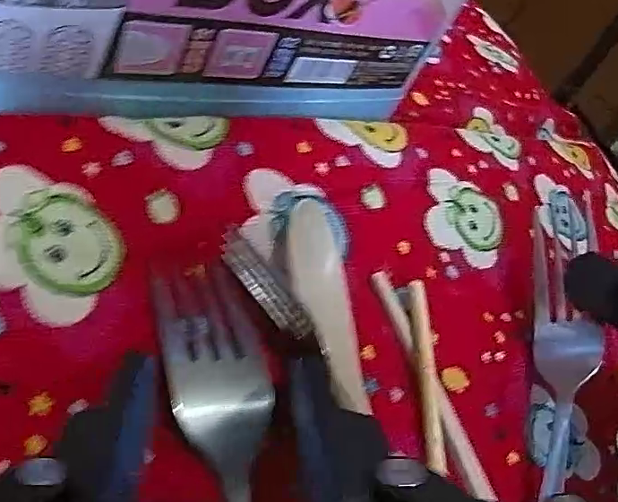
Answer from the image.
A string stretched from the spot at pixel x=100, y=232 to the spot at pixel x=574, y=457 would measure 16.5 cm.
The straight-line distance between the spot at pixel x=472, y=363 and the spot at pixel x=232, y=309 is 8.4 cm.
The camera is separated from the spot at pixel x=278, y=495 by 11.9 cm.
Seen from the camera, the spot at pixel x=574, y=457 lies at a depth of 16.4 cm.
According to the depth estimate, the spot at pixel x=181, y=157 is 15.3 cm from the camera.
